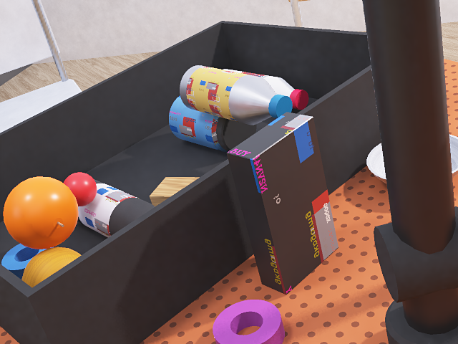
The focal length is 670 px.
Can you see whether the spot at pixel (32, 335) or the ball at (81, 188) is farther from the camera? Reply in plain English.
The farther one is the ball at (81, 188).
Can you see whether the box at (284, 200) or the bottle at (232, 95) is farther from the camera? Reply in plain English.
The farther one is the bottle.
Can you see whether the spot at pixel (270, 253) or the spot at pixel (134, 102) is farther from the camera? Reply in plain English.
The farther one is the spot at pixel (134, 102).
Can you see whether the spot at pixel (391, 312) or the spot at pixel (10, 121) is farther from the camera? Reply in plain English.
The farther one is the spot at pixel (10, 121).
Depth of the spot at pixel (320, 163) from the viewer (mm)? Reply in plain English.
It's roughly 679 mm from the lens.
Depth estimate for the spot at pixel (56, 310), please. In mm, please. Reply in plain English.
That's 599 mm.
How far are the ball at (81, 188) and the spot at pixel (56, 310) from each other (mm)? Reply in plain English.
234 mm
